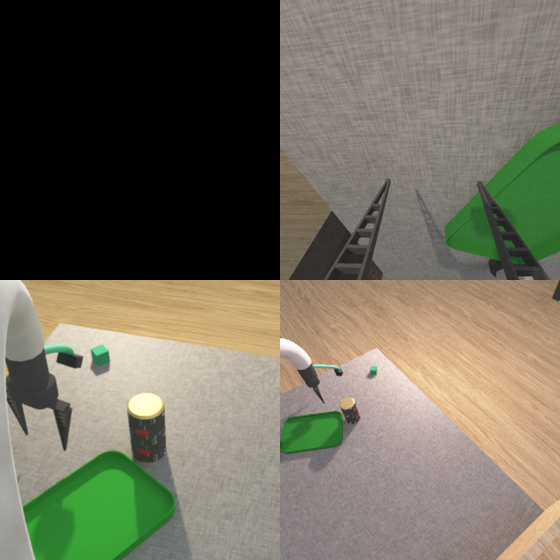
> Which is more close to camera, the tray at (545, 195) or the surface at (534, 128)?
the surface at (534, 128)
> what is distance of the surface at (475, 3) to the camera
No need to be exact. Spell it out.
ten centimetres
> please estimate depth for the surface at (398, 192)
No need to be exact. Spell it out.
twenty-two centimetres
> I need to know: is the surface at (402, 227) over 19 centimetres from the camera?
yes
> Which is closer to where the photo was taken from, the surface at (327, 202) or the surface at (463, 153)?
the surface at (463, 153)
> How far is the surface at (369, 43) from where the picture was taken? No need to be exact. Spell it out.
twelve centimetres
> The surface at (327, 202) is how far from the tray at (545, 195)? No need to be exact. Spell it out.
thirty-three centimetres
